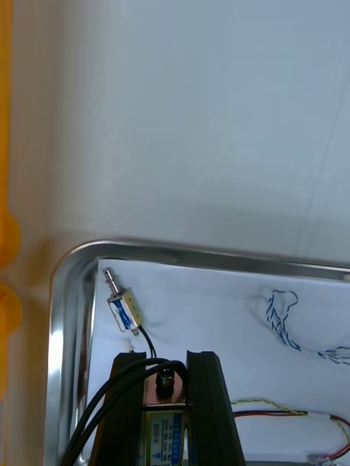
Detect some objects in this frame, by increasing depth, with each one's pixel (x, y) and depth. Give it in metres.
- metal tray: [73, 282]; 0.203 m
- white paper sheet: [183, 309]; 0.240 m
- blue white twisted wire: [340, 354]; 0.268 m
- red black wire: [275, 414]; 0.281 m

